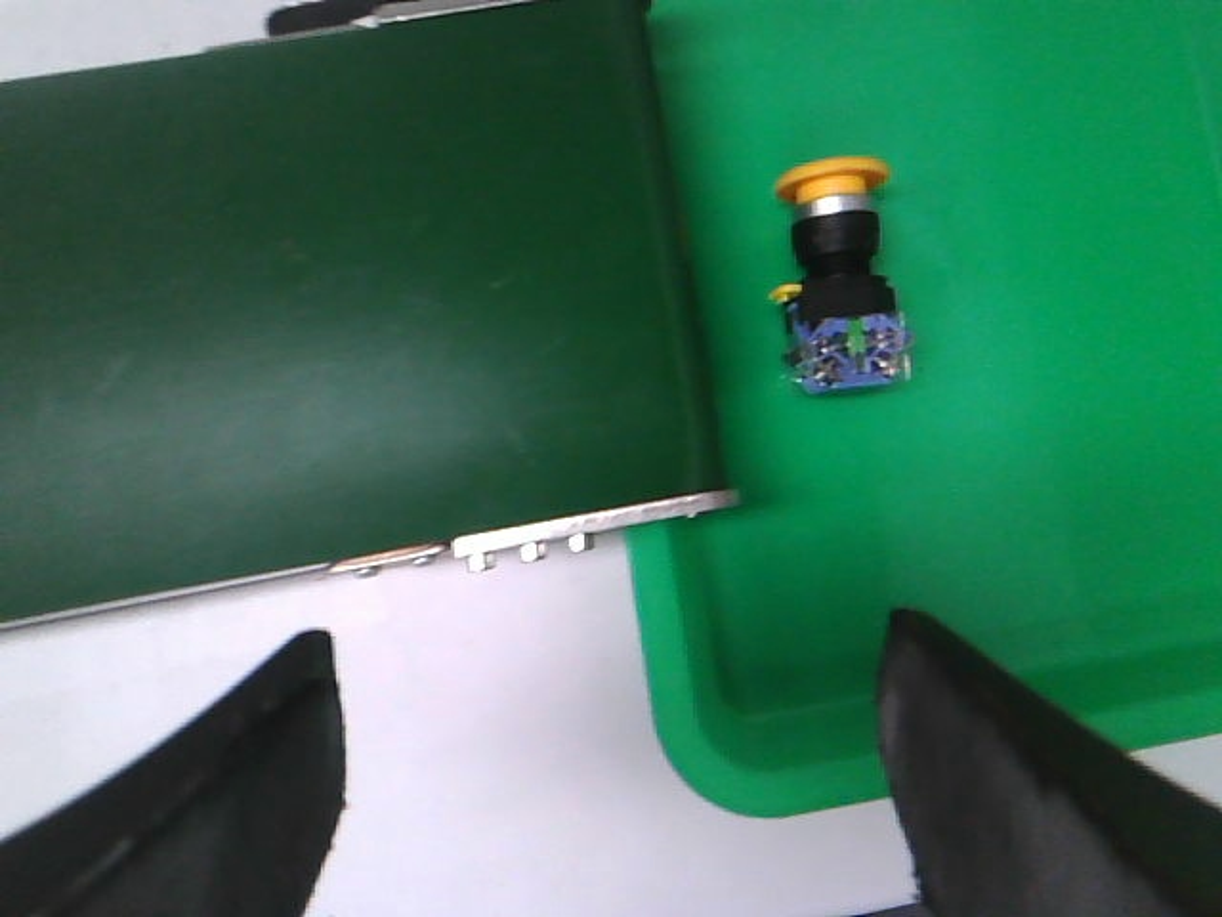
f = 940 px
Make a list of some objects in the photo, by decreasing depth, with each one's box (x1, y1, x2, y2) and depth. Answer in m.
1. green plastic tray: [630, 0, 1222, 816]; 0.332 m
2. small bottle with orange cap: [771, 157, 913, 394]; 0.309 m

